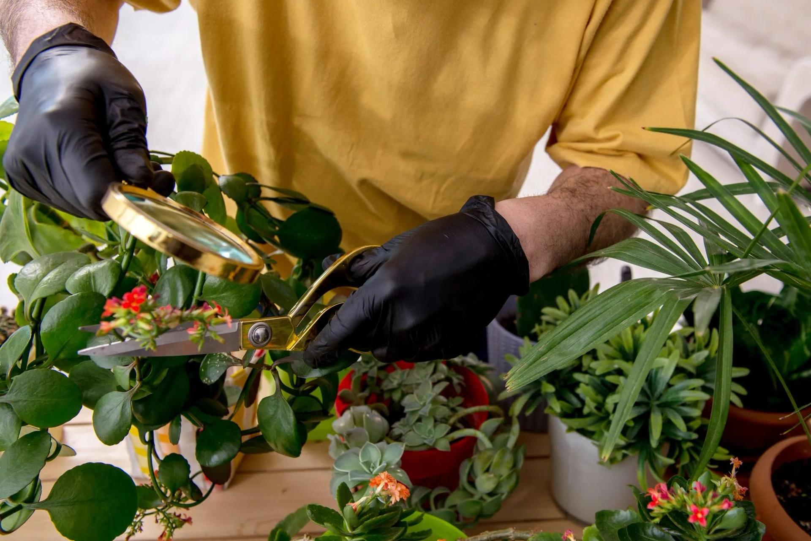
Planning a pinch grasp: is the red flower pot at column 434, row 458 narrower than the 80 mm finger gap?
no
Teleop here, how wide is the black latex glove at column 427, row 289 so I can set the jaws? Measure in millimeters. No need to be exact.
The black latex glove at column 427, row 289: about 102 mm.
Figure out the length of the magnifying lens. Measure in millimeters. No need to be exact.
Probably 102 mm.
